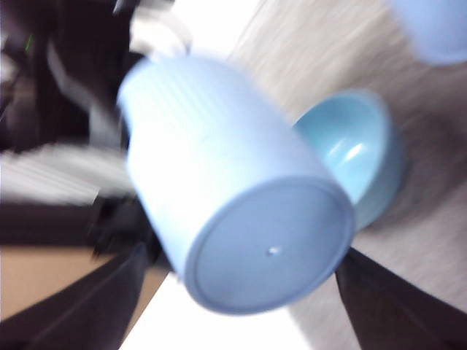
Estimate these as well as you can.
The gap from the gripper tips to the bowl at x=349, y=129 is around 20.3cm.
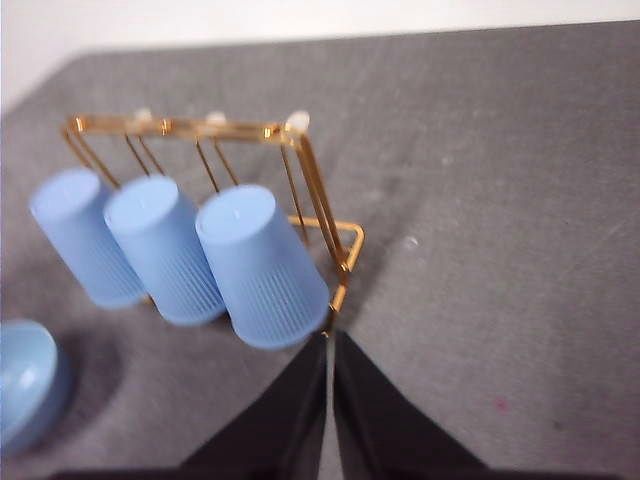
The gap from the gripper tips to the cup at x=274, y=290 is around 18.4cm.
